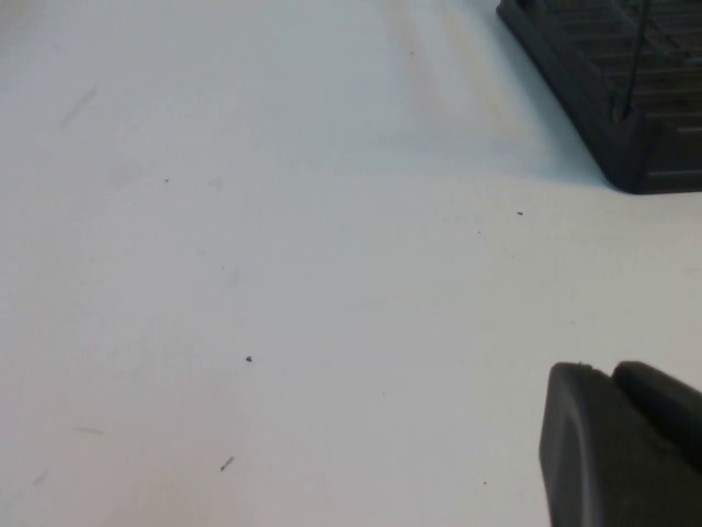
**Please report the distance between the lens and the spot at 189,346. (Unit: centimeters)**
Depth: 30 centimeters.

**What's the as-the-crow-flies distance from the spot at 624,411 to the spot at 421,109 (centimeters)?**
The distance is about 39 centimeters.

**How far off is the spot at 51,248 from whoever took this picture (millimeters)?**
The depth is 356 millimeters.

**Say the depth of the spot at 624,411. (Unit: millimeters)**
Roughly 94 millimeters from the viewpoint.

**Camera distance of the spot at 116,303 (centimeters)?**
Its depth is about 32 centimeters.

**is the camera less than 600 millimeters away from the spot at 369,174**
yes

